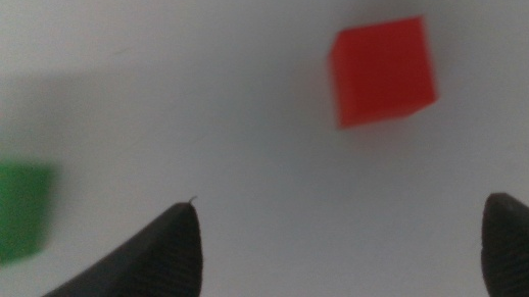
Question: In the camera view, which horizontal direction from the red cube at (384,82) is the gripper in?
[A] left
[B] right
Answer: [A] left

Question: In terms of the image's left and right, which way does the red cube at (384,82) go to reach the green cube at (26,176)?
[A] right
[B] left
Answer: [B] left

Question: To head to the red cube at (384,82), should the green cube at (26,176) move down or up in the image?
[A] down
[B] up
Answer: [B] up

